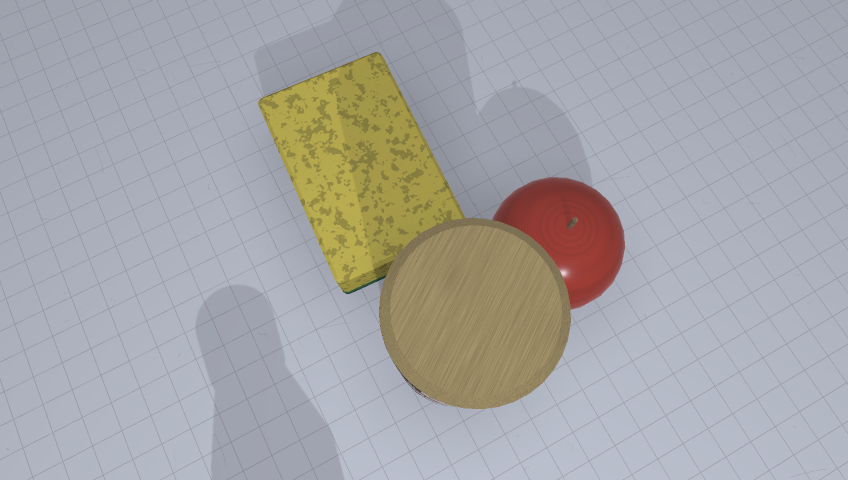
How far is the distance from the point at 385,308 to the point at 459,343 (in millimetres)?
28

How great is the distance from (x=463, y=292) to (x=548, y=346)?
1.31 inches

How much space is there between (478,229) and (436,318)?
0.035 m

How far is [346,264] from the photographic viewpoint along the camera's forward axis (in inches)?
11.49

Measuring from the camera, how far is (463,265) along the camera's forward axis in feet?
0.661

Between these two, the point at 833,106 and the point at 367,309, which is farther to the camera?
the point at 833,106

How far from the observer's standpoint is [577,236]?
26.7 centimetres

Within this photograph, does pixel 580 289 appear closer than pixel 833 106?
Yes

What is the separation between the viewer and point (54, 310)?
0.318m

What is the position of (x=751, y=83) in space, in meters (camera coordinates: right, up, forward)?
(0.200, 0.096, 0.359)

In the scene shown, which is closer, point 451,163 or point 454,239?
point 454,239

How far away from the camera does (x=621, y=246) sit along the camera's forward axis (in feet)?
0.914

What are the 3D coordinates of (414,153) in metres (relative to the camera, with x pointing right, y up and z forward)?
(-0.005, 0.045, 0.308)

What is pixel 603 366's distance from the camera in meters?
0.313

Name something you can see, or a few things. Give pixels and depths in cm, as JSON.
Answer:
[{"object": "sponge", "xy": [358, 167], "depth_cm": 30.6}]

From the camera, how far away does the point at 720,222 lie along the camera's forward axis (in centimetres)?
33.5

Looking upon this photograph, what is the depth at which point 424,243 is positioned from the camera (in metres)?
0.203

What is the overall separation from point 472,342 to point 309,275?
15.3 centimetres
